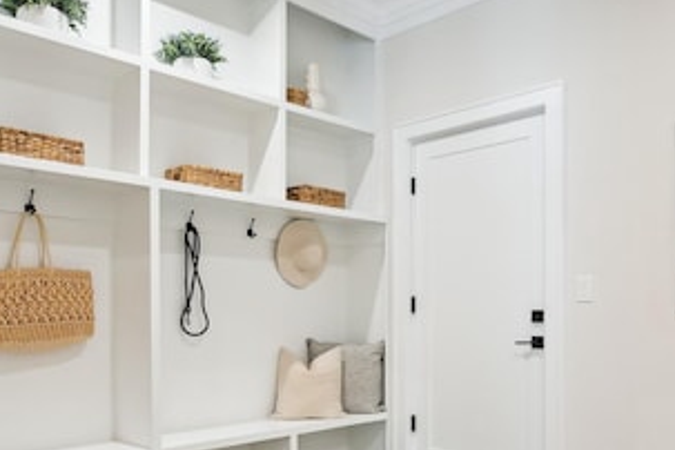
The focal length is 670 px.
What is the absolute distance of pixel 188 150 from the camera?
11.8 ft

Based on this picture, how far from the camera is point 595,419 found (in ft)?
9.96

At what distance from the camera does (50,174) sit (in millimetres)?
2815

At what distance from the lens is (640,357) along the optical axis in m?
2.93

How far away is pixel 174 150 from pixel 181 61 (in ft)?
1.43

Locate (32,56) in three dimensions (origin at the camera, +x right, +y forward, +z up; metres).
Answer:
(-1.29, 3.02, 0.69)

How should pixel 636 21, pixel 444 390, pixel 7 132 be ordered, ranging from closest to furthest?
pixel 7 132
pixel 636 21
pixel 444 390

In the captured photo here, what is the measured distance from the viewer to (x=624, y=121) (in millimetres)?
3142

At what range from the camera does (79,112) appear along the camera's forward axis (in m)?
3.17

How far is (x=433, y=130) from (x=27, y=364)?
2.43 meters

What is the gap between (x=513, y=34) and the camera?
3648 millimetres

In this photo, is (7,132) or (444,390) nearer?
(7,132)

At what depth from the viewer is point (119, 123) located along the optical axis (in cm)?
323

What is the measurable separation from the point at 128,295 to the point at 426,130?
6.32 feet

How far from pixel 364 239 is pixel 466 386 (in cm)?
115

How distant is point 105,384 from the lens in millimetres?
3070

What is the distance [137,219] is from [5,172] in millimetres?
537

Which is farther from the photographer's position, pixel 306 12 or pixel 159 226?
pixel 306 12

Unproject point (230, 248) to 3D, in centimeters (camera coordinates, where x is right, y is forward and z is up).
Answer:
(-58, 369, -14)

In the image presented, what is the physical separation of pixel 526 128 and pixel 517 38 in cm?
46

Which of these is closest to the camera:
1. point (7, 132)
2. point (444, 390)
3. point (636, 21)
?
point (7, 132)

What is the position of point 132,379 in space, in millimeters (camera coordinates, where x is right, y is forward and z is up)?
(-912, 2957, -698)

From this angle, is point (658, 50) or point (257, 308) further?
point (257, 308)
